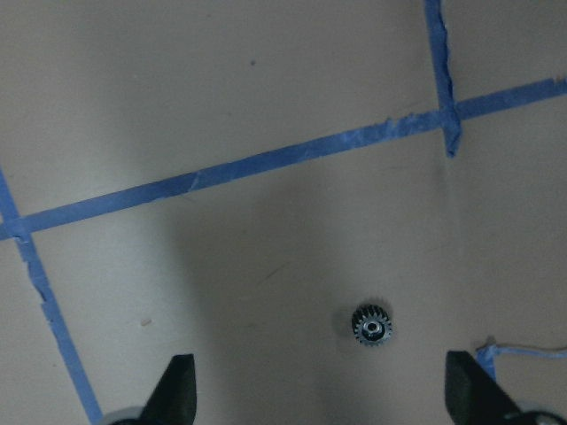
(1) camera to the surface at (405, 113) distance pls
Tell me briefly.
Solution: Depth: 21.5 centimeters.
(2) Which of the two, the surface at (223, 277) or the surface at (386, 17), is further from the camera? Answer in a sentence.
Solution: The surface at (223, 277) is the farther one.
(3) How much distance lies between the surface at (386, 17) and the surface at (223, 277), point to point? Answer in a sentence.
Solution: I get 16.2 centimeters.
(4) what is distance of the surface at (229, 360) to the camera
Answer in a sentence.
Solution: It's 24.8 centimeters away.
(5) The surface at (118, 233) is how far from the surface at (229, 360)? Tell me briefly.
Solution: ~10.0 centimeters
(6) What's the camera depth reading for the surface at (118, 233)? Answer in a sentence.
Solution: The camera is 22.9 centimeters from the surface at (118, 233).
